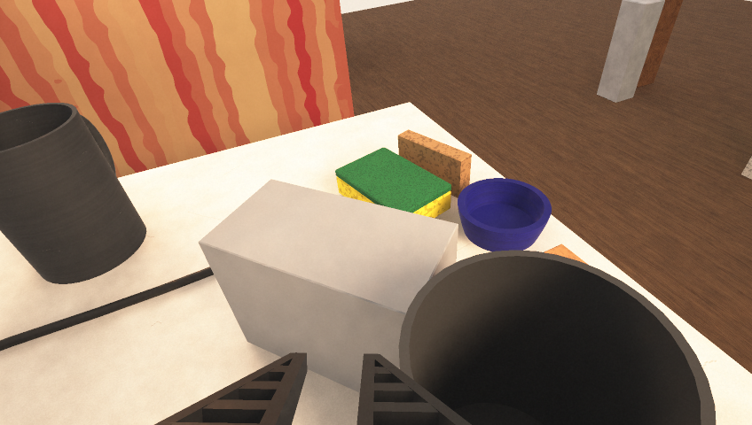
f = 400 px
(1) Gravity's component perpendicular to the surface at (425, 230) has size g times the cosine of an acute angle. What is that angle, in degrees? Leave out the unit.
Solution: 0
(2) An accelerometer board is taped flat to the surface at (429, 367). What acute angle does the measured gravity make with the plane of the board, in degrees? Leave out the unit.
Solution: 0
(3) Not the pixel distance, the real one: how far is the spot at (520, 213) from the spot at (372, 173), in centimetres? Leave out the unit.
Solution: 13
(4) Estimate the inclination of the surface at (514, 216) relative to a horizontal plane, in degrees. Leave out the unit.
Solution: 0
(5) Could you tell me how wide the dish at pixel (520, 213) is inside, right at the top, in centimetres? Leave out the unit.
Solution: 6
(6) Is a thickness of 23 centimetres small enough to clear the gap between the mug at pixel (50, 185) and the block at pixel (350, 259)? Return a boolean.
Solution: False
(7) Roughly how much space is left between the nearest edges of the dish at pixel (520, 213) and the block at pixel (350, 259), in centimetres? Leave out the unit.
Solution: 7
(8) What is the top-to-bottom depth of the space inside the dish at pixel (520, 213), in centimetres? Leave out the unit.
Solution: 2
